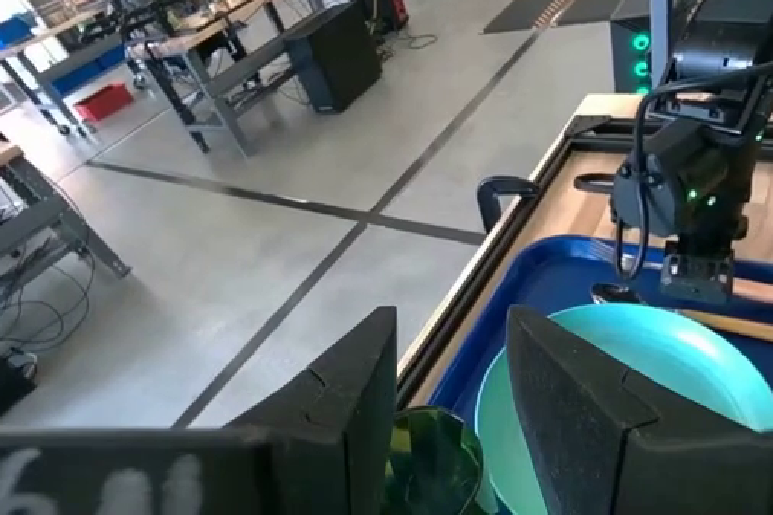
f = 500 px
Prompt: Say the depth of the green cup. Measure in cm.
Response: 40.3 cm

